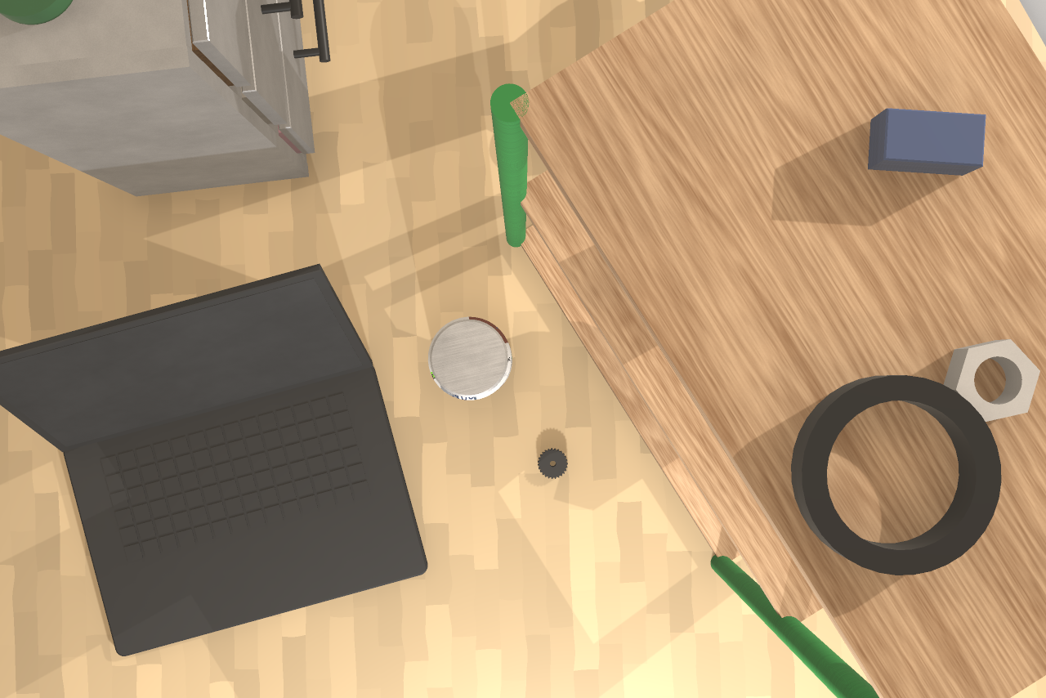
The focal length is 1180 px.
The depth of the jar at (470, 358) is 1118 millimetres.
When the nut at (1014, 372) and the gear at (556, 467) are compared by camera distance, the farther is the gear.
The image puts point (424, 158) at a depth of 1258 millimetres.
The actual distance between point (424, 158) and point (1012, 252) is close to 744 millimetres.
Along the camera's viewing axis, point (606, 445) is 1252 millimetres out.
